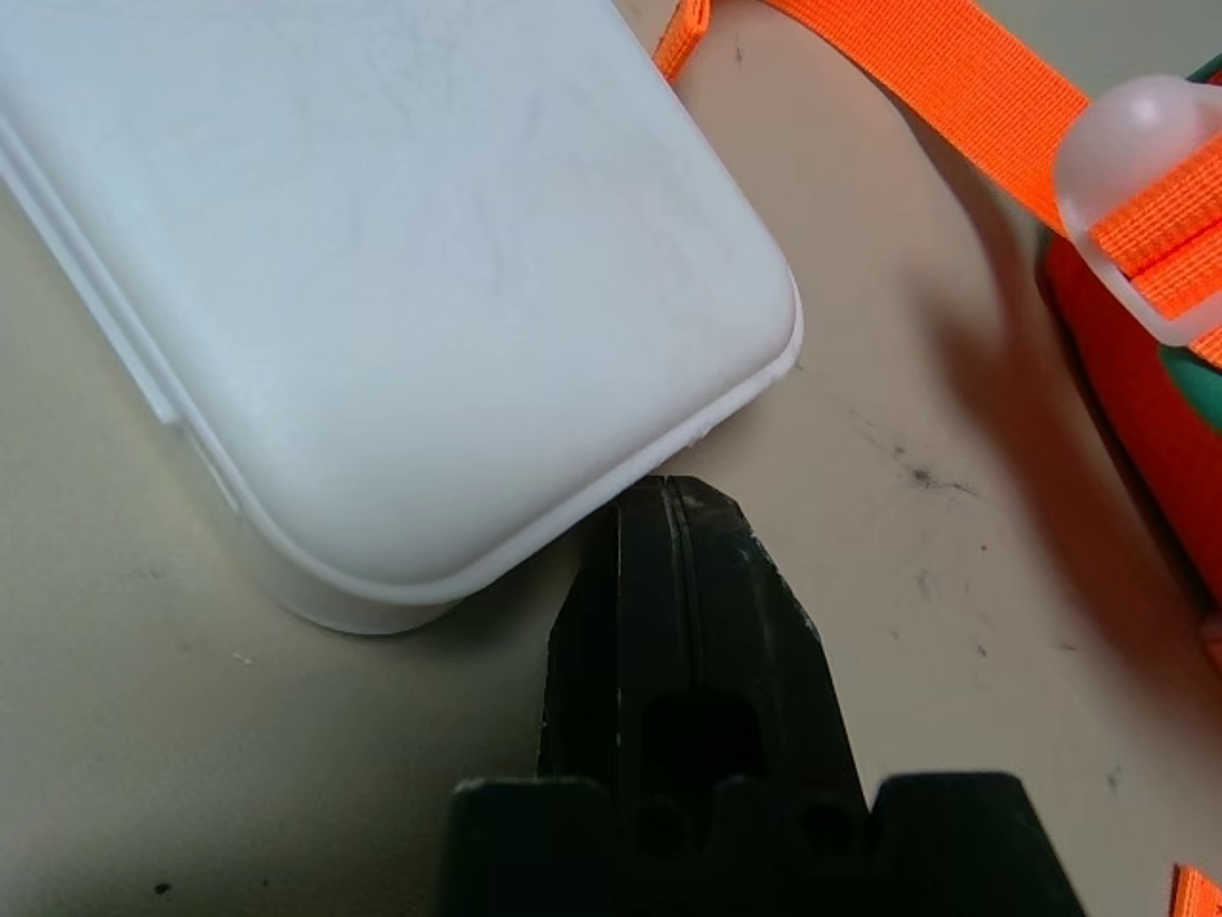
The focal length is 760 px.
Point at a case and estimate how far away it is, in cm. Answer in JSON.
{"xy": [384, 251], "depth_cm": 9.3}
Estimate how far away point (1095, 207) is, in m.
0.134
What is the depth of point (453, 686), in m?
0.110
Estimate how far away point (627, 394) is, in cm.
10.0
